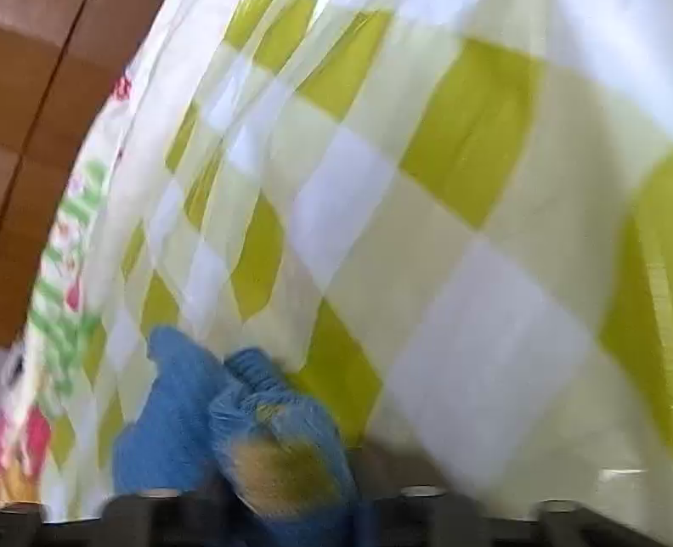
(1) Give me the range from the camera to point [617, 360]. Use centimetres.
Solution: about 12.7 cm
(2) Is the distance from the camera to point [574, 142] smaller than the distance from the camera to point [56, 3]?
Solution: yes
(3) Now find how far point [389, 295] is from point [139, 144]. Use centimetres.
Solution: about 42.5 cm
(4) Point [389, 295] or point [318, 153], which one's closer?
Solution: point [389, 295]
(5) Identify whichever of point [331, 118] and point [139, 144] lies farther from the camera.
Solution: point [139, 144]
